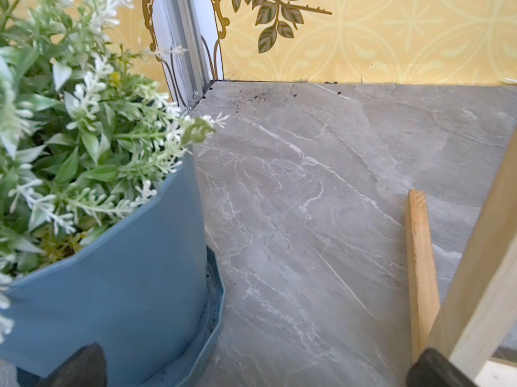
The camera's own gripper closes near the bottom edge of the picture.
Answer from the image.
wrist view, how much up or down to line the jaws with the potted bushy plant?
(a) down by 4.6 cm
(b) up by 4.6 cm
b
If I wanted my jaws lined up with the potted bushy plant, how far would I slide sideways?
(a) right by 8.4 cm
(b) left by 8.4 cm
b
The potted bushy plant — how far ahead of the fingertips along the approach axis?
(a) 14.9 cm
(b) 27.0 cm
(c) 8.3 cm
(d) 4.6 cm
d
